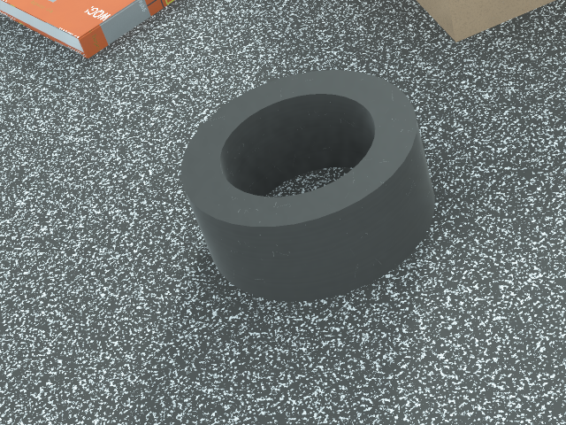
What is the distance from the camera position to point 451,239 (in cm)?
55.6

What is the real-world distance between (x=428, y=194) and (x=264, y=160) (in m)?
0.091

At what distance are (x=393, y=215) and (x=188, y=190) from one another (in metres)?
0.097

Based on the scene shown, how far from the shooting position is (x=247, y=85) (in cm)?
69.7

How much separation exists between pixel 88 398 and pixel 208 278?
0.084 m

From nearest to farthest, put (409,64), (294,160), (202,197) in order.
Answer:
1. (202,197)
2. (294,160)
3. (409,64)

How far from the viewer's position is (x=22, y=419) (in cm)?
54.1

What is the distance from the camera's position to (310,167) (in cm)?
62.0

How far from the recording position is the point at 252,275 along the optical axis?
55.0cm

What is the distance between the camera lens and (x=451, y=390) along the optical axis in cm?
48.9

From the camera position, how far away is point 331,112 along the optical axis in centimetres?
59.3

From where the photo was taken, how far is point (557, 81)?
0.623 meters

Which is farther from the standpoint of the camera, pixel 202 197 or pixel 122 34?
pixel 122 34

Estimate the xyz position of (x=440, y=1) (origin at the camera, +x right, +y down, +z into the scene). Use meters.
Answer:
(0.089, -0.119, 0.670)

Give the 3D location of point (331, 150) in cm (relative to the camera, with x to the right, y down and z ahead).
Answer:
(2.5, -3.2, 61.1)

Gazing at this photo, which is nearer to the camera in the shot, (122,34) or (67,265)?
(67,265)

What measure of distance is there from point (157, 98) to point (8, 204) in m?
0.110

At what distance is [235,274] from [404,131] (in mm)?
104

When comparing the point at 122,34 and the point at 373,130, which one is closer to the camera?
the point at 373,130

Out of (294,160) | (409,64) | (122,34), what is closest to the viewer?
(294,160)

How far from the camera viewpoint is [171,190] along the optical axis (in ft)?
2.099

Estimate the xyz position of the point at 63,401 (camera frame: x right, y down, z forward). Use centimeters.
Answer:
(-10.1, 8.6, 54.2)

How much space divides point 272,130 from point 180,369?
13.5cm
